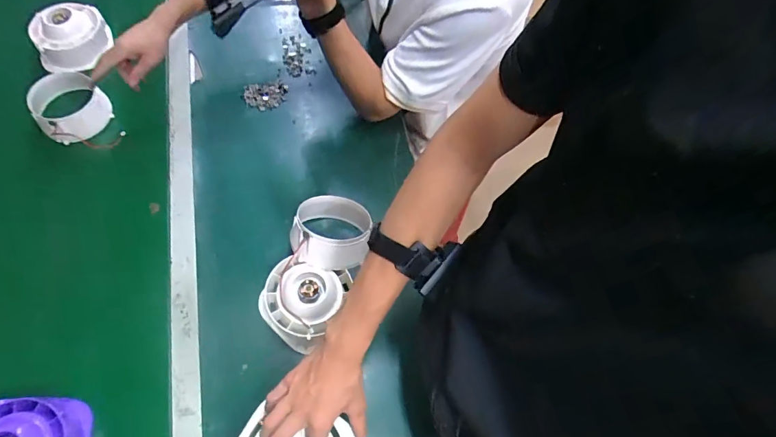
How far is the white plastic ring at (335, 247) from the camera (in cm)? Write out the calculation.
Opposite edges: (289, 233), (370, 233)
True size ≈ 12.5 cm
Apparent size = 370 - 289 = 81 px
Focal length ≈ 420 px
Distance from the camera = focal length * true size / apparent size = 420 * 12.5 / 81 = 64.8 cm
